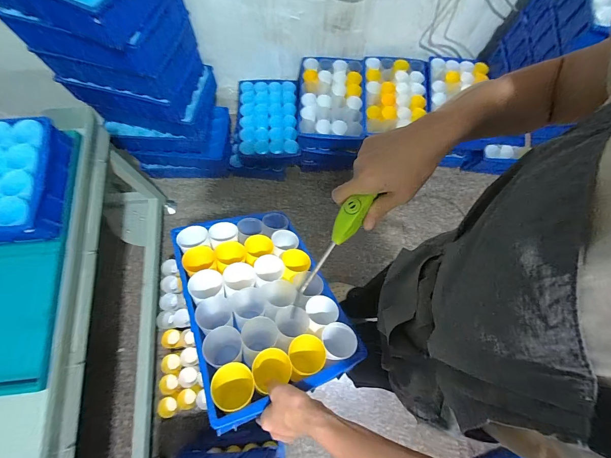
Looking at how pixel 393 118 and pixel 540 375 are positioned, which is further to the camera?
pixel 393 118

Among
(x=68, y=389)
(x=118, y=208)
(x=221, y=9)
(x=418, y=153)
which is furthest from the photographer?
(x=118, y=208)

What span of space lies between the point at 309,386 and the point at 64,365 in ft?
2.002

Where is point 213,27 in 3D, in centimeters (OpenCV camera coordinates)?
(-34.9, -76.2, 109.0)

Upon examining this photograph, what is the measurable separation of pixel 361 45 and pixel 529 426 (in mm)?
1397

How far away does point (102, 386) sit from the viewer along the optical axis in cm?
111.2

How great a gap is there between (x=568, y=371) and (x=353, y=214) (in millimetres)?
211

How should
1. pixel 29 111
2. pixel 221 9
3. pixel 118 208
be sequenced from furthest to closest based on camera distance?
pixel 29 111 > pixel 118 208 > pixel 221 9

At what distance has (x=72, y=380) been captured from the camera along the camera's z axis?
67.9cm

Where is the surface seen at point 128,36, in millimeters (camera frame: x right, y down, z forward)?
(-429, -469, 703)

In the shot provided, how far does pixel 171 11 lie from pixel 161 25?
0.060 metres

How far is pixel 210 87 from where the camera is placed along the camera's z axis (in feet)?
3.737

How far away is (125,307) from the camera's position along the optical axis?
124.2 cm

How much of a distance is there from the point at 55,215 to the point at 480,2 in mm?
1556

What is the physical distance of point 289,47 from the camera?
3.987 ft

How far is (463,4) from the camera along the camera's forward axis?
1.084 meters

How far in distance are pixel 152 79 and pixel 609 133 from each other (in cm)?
100.3

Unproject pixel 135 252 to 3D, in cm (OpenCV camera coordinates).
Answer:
(-77.4, 10.7, 131.2)

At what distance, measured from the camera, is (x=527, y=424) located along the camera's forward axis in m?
0.170

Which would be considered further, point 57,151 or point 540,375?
point 57,151

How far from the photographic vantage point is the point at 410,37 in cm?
121.9

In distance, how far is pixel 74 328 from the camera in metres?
0.702

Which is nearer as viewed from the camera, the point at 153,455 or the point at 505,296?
the point at 505,296
